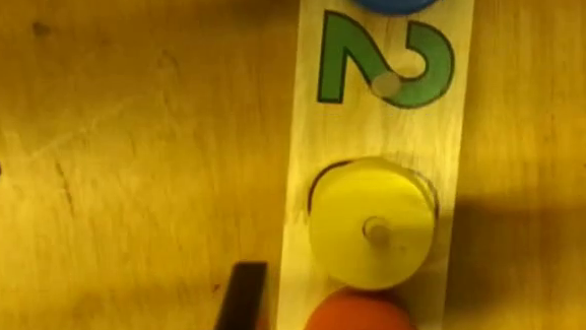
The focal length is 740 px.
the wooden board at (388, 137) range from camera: 237 mm
